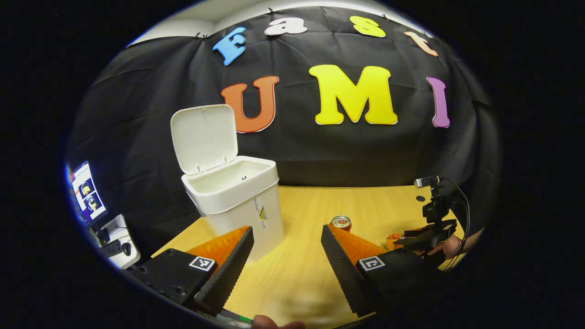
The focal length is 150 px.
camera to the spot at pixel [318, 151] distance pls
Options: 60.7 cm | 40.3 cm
60.7 cm
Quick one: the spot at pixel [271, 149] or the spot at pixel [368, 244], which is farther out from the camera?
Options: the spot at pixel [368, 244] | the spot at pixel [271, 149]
the spot at pixel [271, 149]
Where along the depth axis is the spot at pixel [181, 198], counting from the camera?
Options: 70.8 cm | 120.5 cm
70.8 cm
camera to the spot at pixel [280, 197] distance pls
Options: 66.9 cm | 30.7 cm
66.9 cm
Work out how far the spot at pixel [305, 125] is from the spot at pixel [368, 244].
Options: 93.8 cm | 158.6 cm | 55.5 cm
55.5 cm
